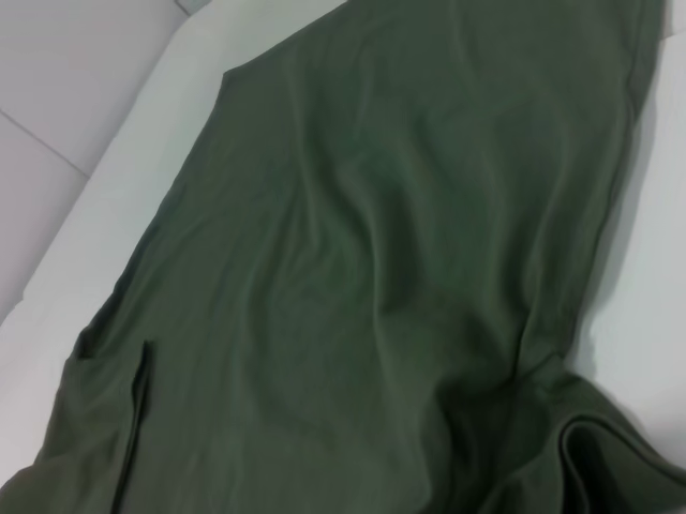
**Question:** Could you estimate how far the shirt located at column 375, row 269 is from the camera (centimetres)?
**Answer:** 38.3 cm

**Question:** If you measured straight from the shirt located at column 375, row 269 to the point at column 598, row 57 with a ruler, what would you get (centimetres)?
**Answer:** 17.3 cm

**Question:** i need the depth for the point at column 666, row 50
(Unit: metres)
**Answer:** 0.342 m

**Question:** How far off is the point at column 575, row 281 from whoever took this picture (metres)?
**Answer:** 0.289 m

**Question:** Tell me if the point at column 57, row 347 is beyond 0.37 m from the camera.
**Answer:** yes

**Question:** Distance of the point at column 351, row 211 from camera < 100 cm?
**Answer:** yes

